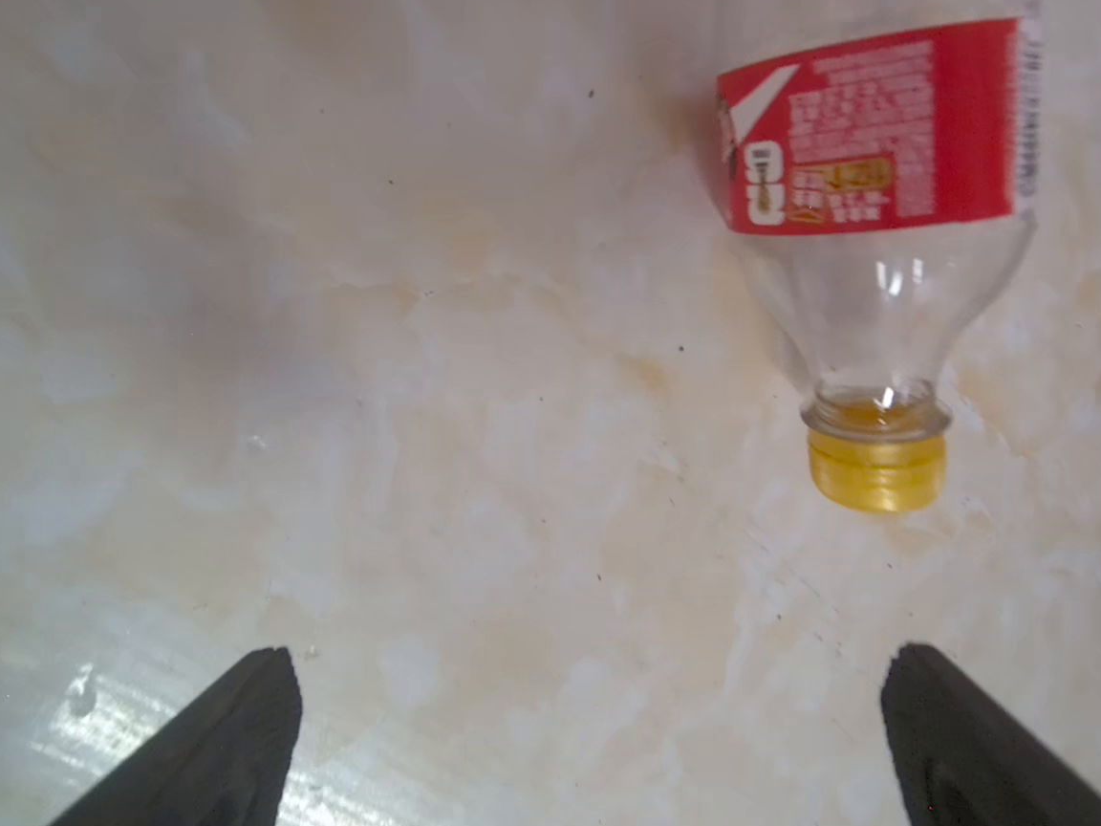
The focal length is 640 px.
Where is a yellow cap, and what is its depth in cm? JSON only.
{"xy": [872, 476], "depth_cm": 14.2}
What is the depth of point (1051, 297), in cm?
21.9
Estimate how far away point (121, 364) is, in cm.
11.8
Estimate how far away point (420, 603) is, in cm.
14.7
